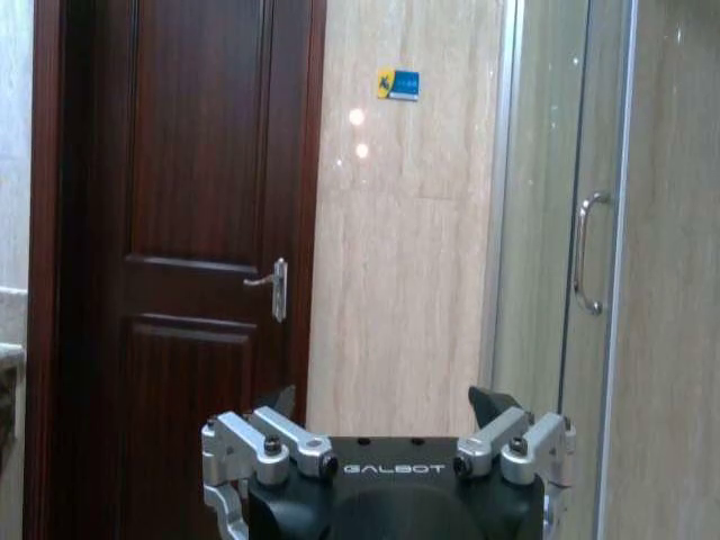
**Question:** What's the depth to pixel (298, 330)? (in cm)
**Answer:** Looks like 104.7 centimeters.

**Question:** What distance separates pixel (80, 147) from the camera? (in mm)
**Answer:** I'd say 1116 millimeters.

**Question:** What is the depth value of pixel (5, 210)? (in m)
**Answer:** Looks like 1.069 meters.

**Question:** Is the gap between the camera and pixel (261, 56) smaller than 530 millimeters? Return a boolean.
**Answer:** false

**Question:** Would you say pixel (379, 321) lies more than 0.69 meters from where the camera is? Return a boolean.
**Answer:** true

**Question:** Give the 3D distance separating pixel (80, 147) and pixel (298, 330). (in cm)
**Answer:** Straight line: 80.1 centimeters.

